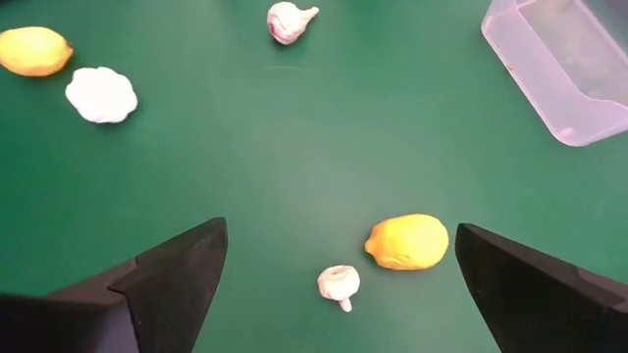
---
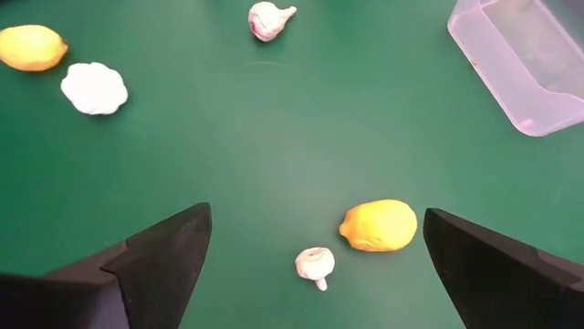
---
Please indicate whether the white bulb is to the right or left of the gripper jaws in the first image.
Left.

